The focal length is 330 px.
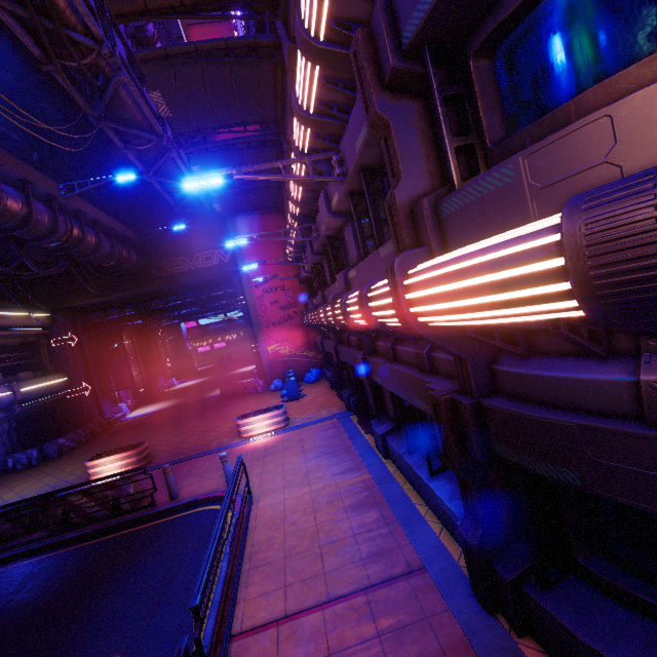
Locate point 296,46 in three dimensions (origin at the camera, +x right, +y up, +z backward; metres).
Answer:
(-0.87, 7.59, -8.85)

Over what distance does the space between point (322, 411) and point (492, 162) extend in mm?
13325

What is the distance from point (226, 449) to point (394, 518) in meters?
8.64

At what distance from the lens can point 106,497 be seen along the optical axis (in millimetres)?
10078

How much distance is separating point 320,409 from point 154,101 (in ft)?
44.5

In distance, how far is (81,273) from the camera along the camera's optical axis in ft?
77.6

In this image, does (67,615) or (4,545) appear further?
(4,545)

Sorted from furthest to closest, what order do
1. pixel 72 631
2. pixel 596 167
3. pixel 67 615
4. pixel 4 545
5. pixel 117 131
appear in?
pixel 117 131 → pixel 4 545 → pixel 67 615 → pixel 72 631 → pixel 596 167

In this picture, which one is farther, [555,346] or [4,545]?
[4,545]

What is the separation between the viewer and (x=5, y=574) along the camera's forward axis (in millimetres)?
8484

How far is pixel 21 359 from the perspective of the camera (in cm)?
2152

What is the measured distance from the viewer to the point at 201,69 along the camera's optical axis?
10.2 metres

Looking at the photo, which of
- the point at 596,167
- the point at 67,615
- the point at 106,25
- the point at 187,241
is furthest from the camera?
the point at 187,241

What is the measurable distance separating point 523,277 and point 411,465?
611 cm

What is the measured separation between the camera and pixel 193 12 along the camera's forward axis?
27.5 ft

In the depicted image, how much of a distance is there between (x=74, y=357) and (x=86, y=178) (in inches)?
524

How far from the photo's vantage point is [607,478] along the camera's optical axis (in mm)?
2754

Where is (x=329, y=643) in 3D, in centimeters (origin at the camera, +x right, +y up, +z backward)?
(1, -434, -453)

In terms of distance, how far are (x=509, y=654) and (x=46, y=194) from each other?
2028 cm

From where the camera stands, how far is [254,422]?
14.1 m

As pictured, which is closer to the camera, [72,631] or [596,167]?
[596,167]

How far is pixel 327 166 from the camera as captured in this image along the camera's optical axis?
8852mm

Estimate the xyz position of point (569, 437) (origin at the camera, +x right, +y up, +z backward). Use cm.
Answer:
(216, -98, -294)
